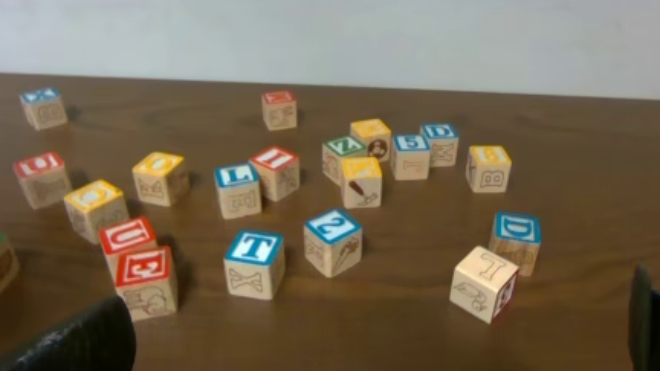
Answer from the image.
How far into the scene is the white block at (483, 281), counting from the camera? Estimated at 29.7 centimetres.
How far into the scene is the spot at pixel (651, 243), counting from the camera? Estimated at 36.9 centimetres.
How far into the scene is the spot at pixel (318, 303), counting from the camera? Estimated at 32.6 centimetres.
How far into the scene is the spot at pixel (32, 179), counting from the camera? Estimated at 39.8 centimetres.
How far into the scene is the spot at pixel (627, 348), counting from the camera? Estimated at 28.9 centimetres.
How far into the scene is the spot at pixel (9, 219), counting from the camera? Estimated at 40.2 centimetres.
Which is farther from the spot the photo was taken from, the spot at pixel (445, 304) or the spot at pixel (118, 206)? The spot at pixel (118, 206) is the more distant one.
